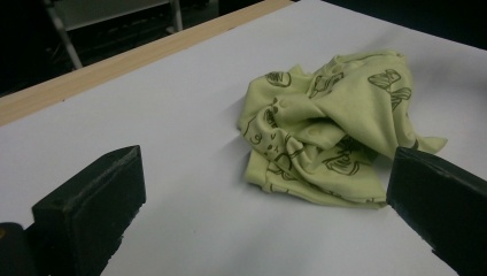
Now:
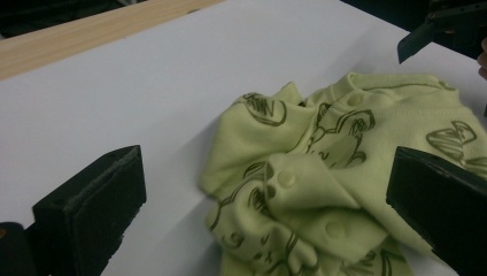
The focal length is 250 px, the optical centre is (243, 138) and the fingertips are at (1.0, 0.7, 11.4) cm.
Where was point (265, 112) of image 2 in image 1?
[277, 80]
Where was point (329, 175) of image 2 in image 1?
[308, 100]
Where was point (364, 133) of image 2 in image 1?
[335, 83]
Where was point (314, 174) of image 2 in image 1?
[300, 101]
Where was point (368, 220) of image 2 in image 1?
[333, 126]
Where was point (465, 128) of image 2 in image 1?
[393, 72]
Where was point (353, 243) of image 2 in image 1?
[323, 136]
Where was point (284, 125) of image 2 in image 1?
[290, 87]
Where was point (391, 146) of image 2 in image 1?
[346, 84]
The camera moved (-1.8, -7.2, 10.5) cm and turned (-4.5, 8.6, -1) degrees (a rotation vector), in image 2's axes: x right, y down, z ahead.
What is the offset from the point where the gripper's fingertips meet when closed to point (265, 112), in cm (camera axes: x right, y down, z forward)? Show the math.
In image 1: (277, 80)
Lens distortion: small
With the camera's turn undone = (277, 80) rotated by (4.5, -8.6, 1) degrees = (241, 60)
Disparity in y = 60 - 112 = -52 px
Pixels from centre = 60 - 138 = -78 px
Depth = (focal length * move down - pixels from centre * move ahead) / disparity = (250 * (-7.2) - (-78) * 10.5) / (-52) = (-1800 - (-819)) / (-52) = -981 / (-52) = 18.9 cm
Right of the camera = (x - centre x) * depth / focal length = (265 - 243) * 18.9 / 250 = 1.7 cm
Down from the camera = (y - centre y) * depth / focal length = (112 - 138) * 18.9 / 250 = -2.0 cm
Offset = (right, down, depth) - fingertips = (1.7, -2.0, 18.9) - (1.0, 0.7, 11.4) = (0.7, -2.7, 7.5) cm
Between the fingers? no
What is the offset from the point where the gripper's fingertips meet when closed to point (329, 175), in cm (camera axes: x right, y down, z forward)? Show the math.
In image 1: (308, 100)
Lens distortion: small
With the camera's turn undone = (308, 100) rotated by (4.5, -8.6, 1) degrees = (271, 82)
Disparity in y = 82 - 175 = -93 px
Pixels from centre = 82 - 138 = -56 px
Depth = (focal length * move down - pixels from centre * move ahead) / disparity = (250 * (-7.2) - (-56) * 10.5) / (-93) = (-1800 - (-588)) / (-93) = -1212 / (-93) = 13.0 cm
Right of the camera = (x - centre x) * depth / focal length = (329 - 243) * 13.0 / 250 = 4.5 cm
Down from the camera = (y - centre y) * depth / focal length = (175 - 138) * 13.0 / 250 = 1.9 cm
Offset = (right, down, depth) - fingertips = (4.5, 1.9, 13.0) - (1.0, 0.7, 11.4) = (3.5, 1.2, 1.6) cm
Between the fingers? maybe
